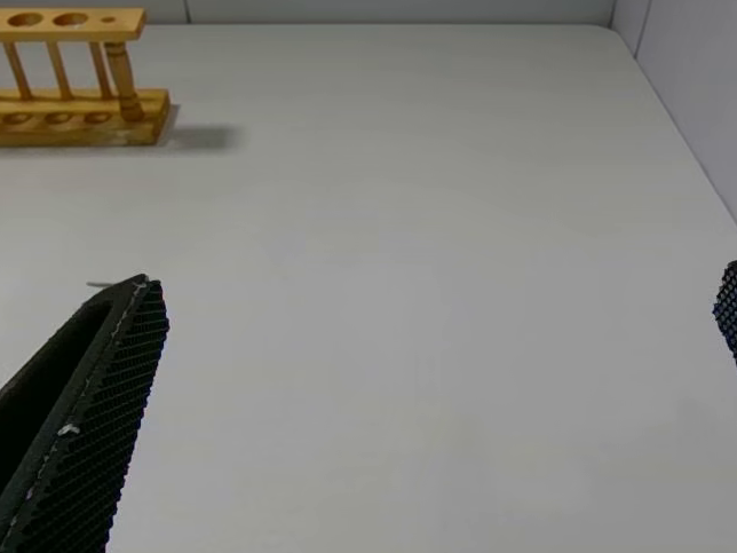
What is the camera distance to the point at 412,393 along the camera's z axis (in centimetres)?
36.2

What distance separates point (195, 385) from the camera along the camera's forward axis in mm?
350

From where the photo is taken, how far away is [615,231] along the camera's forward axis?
0.502 meters

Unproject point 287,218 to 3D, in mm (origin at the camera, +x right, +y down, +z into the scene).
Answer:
(-52, -37, 493)

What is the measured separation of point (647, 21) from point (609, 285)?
364 mm

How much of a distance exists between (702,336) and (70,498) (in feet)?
1.331

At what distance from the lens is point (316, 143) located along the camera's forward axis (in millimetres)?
581

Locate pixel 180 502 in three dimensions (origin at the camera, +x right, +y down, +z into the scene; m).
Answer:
(-0.073, 0.087, 0.285)

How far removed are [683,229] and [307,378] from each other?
29.7 cm

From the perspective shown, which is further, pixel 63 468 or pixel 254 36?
pixel 254 36

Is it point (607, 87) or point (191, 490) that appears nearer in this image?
point (191, 490)

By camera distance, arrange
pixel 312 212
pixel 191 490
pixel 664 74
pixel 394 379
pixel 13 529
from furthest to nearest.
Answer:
pixel 664 74 → pixel 312 212 → pixel 394 379 → pixel 191 490 → pixel 13 529

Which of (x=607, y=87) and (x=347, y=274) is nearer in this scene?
(x=347, y=274)

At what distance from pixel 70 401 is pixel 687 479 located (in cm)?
31.3

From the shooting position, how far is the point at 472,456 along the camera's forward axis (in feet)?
1.084

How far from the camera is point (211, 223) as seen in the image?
481mm

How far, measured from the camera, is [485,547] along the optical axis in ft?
0.938

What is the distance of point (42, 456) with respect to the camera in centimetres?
7.8

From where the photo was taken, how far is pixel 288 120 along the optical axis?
612 mm

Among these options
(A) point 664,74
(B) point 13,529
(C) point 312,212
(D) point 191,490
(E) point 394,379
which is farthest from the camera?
(A) point 664,74

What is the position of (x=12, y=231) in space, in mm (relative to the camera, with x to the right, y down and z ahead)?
(-214, -26, 454)

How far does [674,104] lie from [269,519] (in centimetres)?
52.0

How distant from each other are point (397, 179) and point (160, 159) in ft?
0.565
